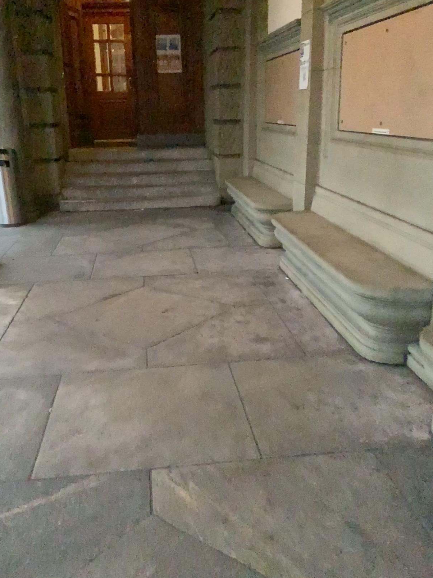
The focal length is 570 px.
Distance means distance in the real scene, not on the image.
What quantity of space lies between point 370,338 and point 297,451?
1.11 m

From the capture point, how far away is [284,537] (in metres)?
2.05

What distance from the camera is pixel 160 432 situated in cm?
272

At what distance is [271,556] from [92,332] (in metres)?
2.29

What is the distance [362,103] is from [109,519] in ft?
11.4

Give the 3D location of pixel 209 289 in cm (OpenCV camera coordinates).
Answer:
(-6, 0, 477)

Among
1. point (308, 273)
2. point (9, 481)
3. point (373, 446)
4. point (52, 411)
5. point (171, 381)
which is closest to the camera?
point (9, 481)

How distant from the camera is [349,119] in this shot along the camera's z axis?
4615 millimetres

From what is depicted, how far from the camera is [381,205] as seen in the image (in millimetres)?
4021

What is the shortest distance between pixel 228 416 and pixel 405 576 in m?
1.16

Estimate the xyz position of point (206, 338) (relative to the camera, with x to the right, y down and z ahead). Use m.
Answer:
(-0.07, 0.33, 3.81)

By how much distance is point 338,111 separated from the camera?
4863 mm

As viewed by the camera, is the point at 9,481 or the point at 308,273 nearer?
the point at 9,481

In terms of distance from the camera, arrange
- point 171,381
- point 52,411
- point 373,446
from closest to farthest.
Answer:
1. point 373,446
2. point 52,411
3. point 171,381

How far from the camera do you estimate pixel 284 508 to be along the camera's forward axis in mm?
2202

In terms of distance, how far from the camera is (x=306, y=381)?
3.21 m

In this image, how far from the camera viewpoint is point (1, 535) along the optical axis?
2.08 m

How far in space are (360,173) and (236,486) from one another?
2.88 metres

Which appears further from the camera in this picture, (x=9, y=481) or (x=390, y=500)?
(x=9, y=481)

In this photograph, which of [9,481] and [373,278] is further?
[373,278]

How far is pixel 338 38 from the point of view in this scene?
4772mm

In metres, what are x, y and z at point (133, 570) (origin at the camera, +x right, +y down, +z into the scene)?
(-0.28, 0.94, 1.91)

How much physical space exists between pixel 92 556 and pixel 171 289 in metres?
2.95
